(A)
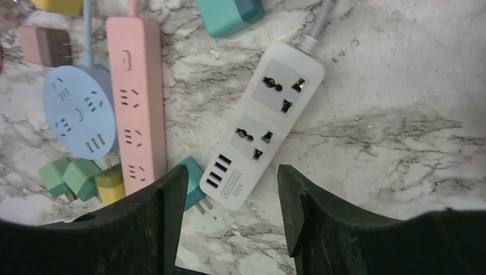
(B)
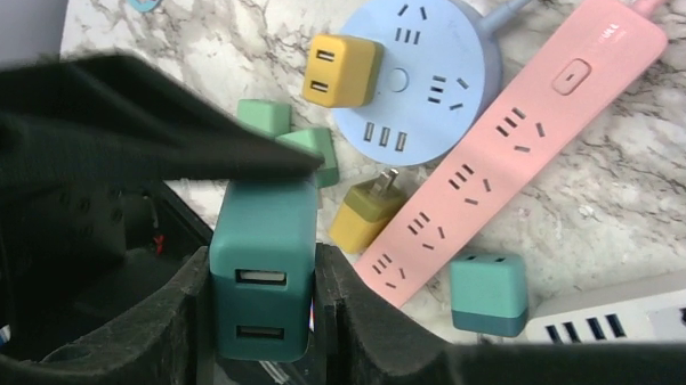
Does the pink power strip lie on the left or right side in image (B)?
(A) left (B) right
B
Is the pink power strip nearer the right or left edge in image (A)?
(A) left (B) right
A
